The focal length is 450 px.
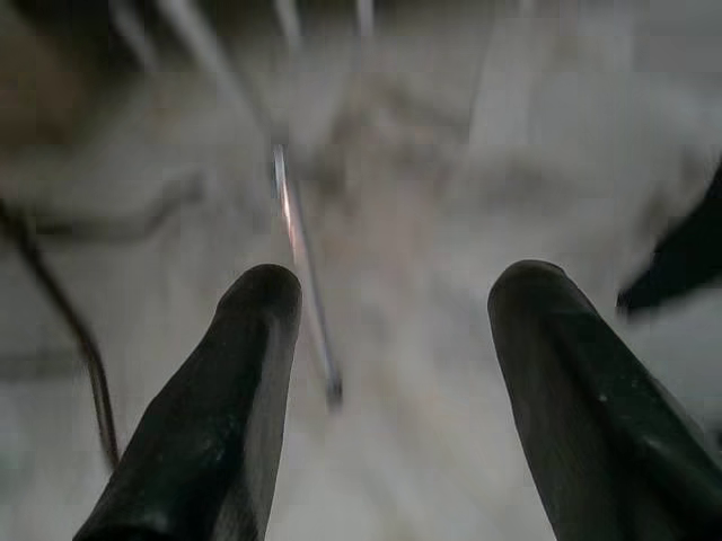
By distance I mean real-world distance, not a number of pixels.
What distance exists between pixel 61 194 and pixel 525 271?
1.073 meters

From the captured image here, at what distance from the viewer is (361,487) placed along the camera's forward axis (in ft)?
2.047

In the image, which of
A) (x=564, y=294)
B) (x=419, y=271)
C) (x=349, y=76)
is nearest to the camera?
(x=564, y=294)

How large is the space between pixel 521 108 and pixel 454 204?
0.246 metres

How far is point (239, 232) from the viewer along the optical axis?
0.833 m

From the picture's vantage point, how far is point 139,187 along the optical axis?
2.988 ft

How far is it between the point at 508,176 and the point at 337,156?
32.0 cm

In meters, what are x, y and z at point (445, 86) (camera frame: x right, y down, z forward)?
(0.167, -0.378, 0.910)

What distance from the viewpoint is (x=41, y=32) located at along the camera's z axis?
0.944m

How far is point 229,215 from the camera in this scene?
0.851 m

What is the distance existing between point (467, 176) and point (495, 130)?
115 mm

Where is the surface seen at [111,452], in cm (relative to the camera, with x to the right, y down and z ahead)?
(-40.4, 28.7, 72.8)

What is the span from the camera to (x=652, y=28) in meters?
0.907

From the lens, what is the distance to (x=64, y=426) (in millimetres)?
768

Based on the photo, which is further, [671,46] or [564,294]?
[671,46]

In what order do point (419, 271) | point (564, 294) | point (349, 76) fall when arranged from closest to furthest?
point (564, 294) → point (419, 271) → point (349, 76)

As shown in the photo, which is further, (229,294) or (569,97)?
(569,97)

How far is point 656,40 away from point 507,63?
11.60 inches

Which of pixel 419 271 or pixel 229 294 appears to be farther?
pixel 419 271

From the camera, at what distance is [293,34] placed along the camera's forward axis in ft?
3.418

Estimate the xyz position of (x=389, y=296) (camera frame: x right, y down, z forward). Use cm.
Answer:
(4.7, 3.8, 76.2)

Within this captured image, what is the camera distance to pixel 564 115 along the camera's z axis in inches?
33.76

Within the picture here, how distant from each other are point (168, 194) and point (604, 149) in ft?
2.727
